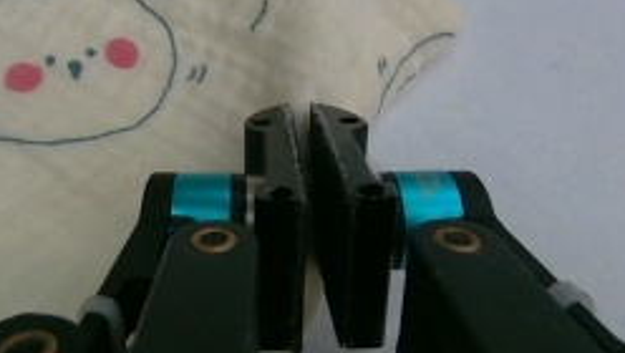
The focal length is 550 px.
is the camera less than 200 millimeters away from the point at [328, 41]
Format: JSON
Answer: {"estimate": true}
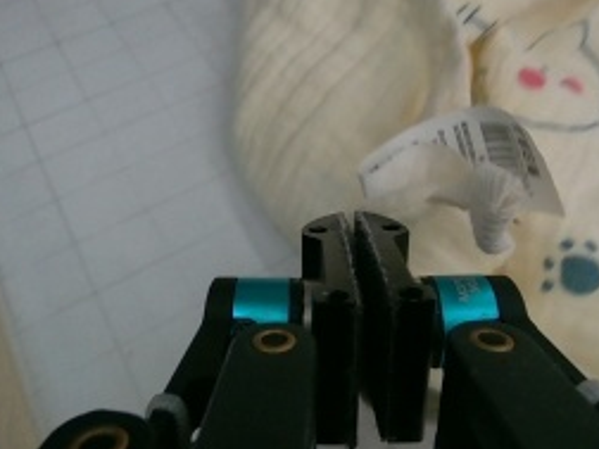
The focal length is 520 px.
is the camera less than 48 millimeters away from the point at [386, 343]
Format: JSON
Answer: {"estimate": false}
